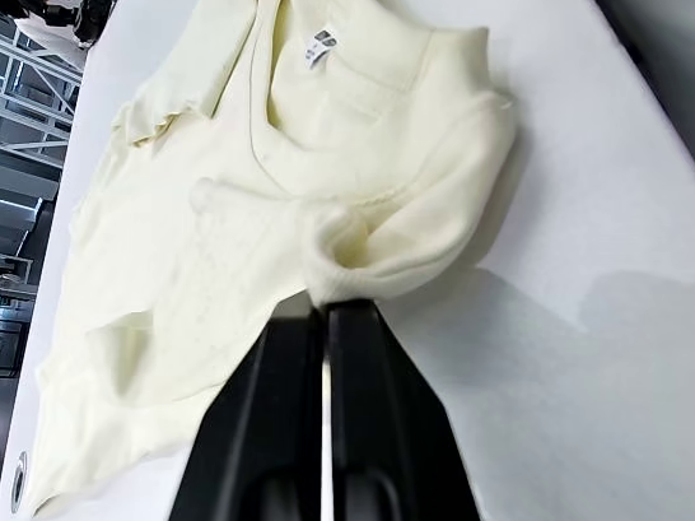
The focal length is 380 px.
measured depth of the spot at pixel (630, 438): 7.0 cm
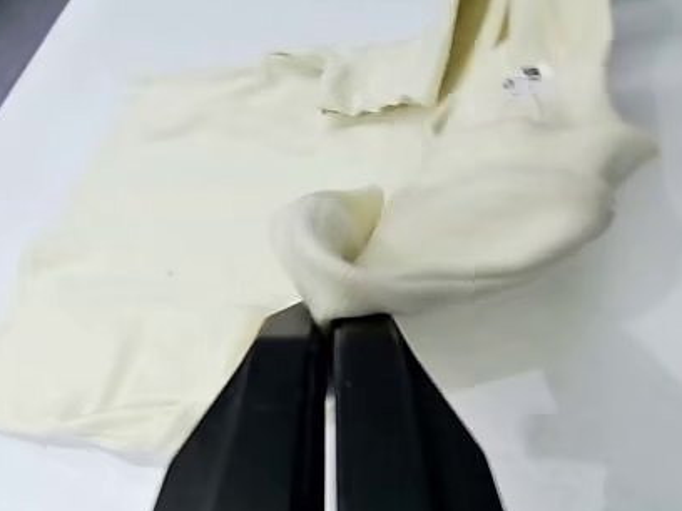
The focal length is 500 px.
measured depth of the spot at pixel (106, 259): 36.9 cm
